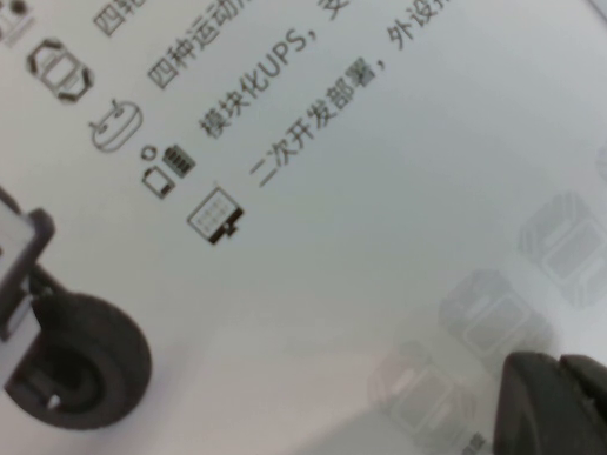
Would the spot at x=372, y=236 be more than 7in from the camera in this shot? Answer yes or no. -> no
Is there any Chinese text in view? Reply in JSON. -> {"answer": "yes"}
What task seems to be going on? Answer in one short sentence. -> No clear task is visible; the camera is just facing a printed sheet or panel.
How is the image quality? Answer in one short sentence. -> The image is somewhat soft and blurry.
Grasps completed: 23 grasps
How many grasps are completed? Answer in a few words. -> 23 grasps
